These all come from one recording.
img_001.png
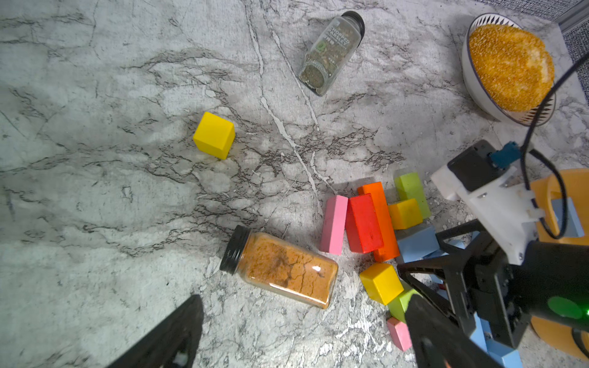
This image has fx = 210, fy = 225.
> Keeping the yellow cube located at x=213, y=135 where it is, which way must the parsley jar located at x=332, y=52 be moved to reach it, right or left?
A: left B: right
A: left
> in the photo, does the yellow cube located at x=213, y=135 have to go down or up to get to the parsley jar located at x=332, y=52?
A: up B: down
A: up
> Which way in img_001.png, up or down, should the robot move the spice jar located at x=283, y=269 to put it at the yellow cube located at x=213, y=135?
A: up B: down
A: up
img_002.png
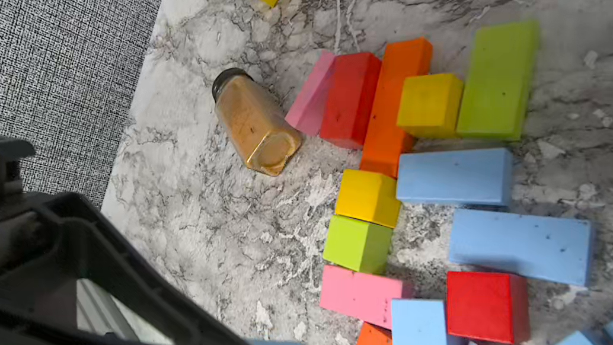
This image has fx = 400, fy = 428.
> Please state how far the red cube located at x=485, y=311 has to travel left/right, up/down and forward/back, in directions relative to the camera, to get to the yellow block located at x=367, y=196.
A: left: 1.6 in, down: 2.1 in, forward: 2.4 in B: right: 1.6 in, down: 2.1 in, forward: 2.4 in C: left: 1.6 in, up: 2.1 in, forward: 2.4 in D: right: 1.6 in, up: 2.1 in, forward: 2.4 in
C: left: 1.6 in, up: 2.1 in, forward: 2.4 in
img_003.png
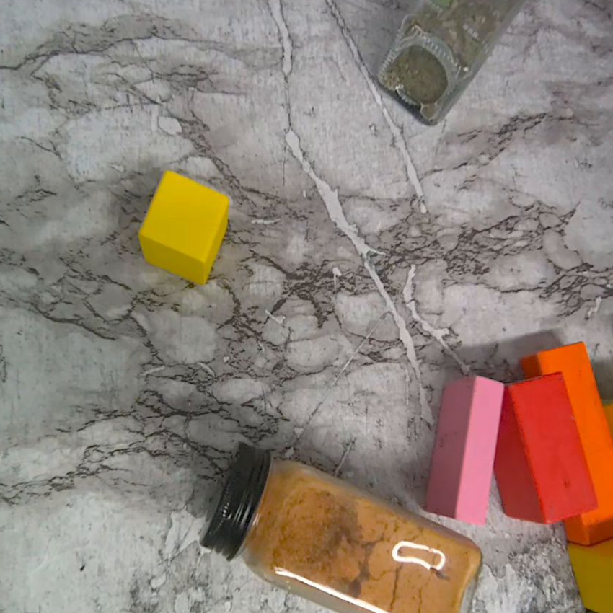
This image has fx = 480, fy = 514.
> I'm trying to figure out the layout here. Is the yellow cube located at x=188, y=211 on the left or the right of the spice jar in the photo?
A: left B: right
A: left
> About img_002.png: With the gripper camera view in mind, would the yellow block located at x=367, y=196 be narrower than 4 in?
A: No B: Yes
B: Yes
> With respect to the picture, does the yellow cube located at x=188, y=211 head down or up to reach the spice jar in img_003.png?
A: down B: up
A: down
